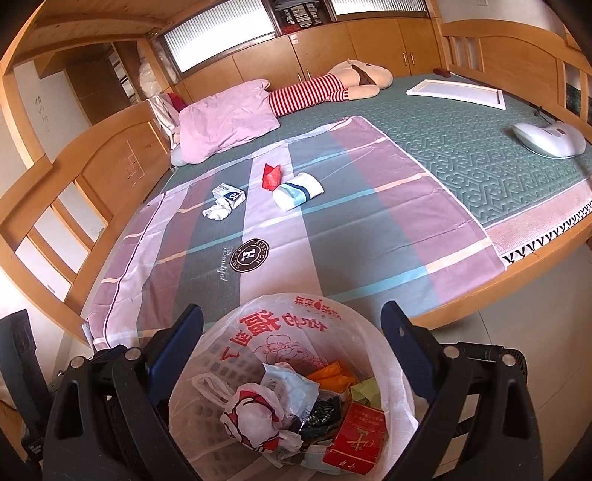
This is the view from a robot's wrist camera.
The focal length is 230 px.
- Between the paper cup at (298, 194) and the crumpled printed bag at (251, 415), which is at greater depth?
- the paper cup
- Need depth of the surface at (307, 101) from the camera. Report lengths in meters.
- approx. 1.038 m
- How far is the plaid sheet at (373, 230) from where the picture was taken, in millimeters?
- approx. 371 mm
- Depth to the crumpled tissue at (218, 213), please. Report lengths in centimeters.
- approx. 54.2 cm
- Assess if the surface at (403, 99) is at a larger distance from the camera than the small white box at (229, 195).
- yes
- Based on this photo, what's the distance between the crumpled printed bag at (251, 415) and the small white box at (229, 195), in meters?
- approx. 0.513 m
